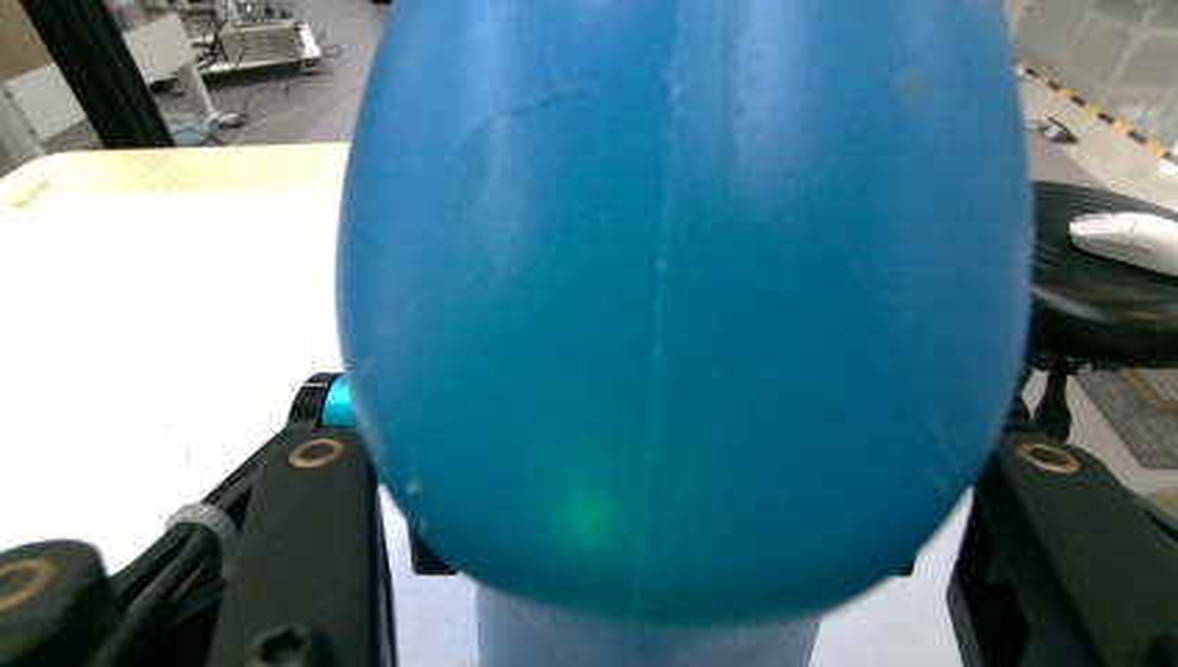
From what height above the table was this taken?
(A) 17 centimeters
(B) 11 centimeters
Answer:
A
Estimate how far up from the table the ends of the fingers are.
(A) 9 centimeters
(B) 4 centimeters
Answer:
A
